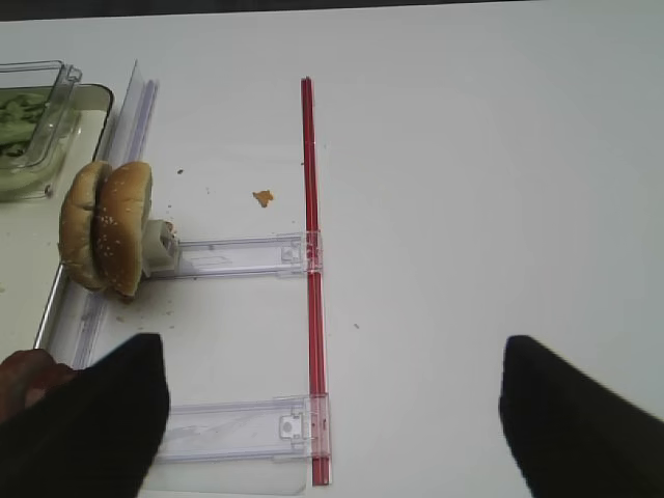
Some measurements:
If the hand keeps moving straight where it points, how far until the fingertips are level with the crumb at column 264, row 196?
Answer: approximately 0.326 m
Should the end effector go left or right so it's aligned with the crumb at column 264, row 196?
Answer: left
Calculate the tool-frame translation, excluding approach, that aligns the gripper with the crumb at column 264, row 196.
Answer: 0.060 m to the left / 0.059 m down
